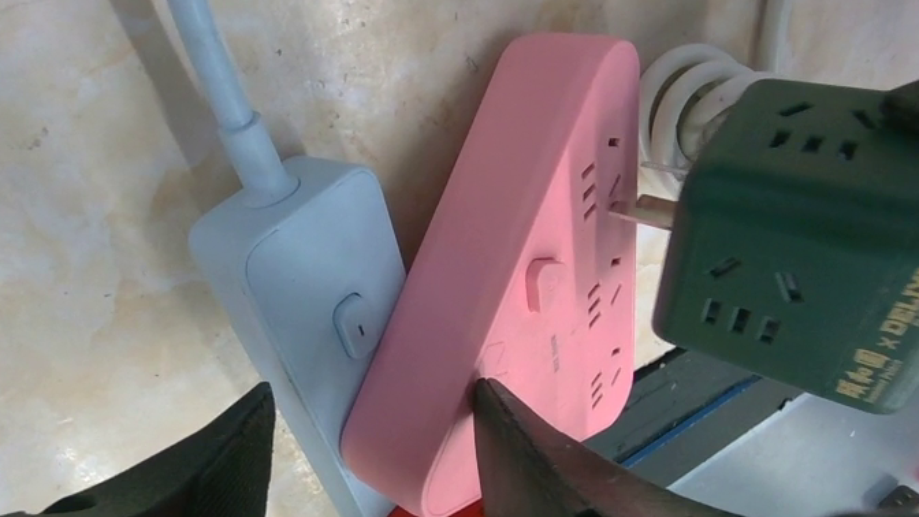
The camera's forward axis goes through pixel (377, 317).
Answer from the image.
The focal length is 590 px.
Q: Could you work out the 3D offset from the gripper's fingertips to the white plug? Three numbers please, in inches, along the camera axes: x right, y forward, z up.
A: -0.7, -0.7, 1.4
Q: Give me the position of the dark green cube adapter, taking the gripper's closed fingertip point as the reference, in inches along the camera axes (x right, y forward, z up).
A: 3.7, -0.8, 1.0
